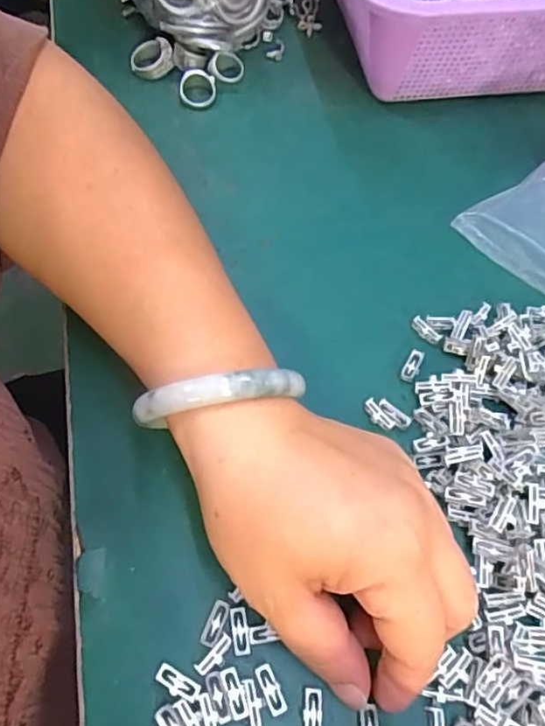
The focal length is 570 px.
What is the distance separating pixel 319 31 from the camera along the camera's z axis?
39.6 centimetres

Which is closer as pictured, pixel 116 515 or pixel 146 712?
pixel 146 712

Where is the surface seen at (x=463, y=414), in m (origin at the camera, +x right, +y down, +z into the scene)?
(0.085, 0.023, 0.261)

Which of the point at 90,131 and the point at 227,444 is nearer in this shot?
the point at 227,444

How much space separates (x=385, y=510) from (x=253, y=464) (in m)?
0.044

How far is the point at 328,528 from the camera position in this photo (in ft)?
0.581

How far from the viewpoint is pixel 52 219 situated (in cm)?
22.6

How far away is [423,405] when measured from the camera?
270 mm

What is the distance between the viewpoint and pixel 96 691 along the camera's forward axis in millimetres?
208

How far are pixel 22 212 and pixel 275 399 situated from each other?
0.134 metres

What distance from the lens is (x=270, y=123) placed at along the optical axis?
358mm

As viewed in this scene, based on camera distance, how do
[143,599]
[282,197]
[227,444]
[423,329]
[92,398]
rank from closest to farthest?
[227,444], [143,599], [92,398], [423,329], [282,197]

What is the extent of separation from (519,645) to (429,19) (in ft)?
0.953

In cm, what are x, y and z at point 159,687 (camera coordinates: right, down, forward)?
(-4.1, 11.8, 20.8)

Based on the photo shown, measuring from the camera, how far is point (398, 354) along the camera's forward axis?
0.927ft

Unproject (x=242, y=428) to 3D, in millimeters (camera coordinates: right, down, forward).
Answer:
(-11, 22, 194)

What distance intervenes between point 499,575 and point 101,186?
22.6cm

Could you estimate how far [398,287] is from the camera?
30.3cm

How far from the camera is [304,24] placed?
39.8 centimetres

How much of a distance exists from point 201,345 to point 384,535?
8.9 centimetres

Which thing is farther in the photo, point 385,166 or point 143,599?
point 385,166

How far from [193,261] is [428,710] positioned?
0.619 feet

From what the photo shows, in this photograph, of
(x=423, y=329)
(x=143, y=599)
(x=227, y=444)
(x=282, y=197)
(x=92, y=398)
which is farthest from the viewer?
(x=282, y=197)
